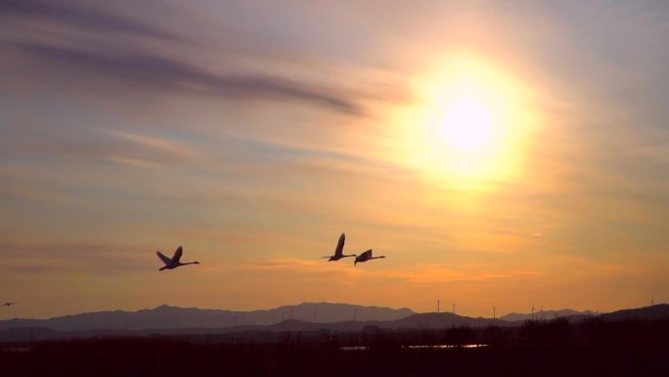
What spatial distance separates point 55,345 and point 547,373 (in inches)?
980

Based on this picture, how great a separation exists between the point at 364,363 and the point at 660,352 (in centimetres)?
1449

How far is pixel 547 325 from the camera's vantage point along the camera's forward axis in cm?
6150

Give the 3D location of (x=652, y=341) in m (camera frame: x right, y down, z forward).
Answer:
(16.94, 8.12, 53.09)

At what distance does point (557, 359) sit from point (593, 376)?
2.96m

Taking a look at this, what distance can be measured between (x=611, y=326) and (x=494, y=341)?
7715mm

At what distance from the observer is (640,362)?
4694 cm

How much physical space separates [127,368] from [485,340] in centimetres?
2478

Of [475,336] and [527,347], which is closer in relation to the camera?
[527,347]

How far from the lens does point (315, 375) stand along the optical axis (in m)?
44.8

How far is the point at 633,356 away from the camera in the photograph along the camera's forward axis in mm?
47906

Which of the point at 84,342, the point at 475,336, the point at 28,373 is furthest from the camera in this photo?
the point at 475,336

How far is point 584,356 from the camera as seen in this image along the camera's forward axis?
157ft

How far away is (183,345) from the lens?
52.1m

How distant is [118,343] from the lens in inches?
2050

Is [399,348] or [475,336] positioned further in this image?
[475,336]

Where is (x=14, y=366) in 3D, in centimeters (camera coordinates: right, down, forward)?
(-1468, 816, 4575)

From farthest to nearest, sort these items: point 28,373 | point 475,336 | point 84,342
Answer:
point 475,336 → point 84,342 → point 28,373

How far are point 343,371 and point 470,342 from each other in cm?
1392

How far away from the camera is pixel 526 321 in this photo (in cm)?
6372

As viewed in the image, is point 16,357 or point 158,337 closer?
point 16,357

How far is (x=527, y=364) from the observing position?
46.3 meters

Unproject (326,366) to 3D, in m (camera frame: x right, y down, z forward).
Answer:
(-0.39, 8.38, 47.00)
